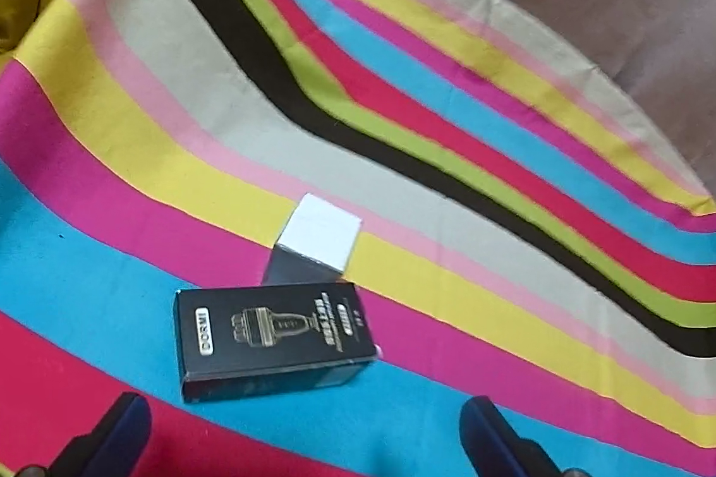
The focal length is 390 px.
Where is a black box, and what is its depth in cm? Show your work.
Pixel: (274, 337)
Opposite edges: (177, 347), (368, 329)
Apparent size = √((368 - 177)² + (347 - 329)²) = 192 px
Real size ≈ 8.0 cm
Depth = focal length × real size / apparent size = 390 × 8.0 / 192 = 16.2 cm
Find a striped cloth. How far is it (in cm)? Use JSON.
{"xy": [229, 63], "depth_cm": 25.0}
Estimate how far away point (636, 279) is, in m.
0.374
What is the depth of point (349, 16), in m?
0.371
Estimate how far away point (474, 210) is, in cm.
31.4
